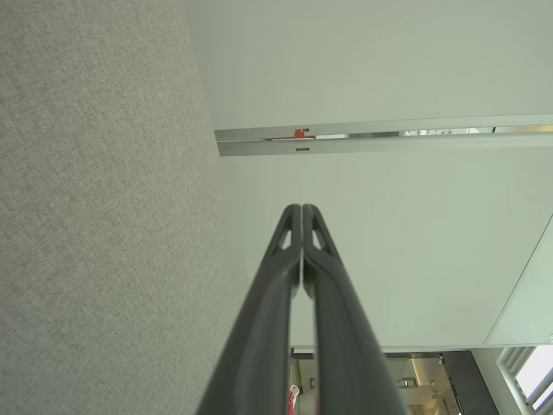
Depth estimate for point 384,207, please.
A: 73.1 cm
B: 49.5 cm

A: 73.1 cm

i need the depth for point 344,42
A: 104.5 cm
B: 54.2 cm
C: 28.1 cm
D: 14.6 cm

B: 54.2 cm

Estimate the real-world distance between point 529,100 and point 344,42.
A: 62.4 cm
B: 42.1 cm

B: 42.1 cm

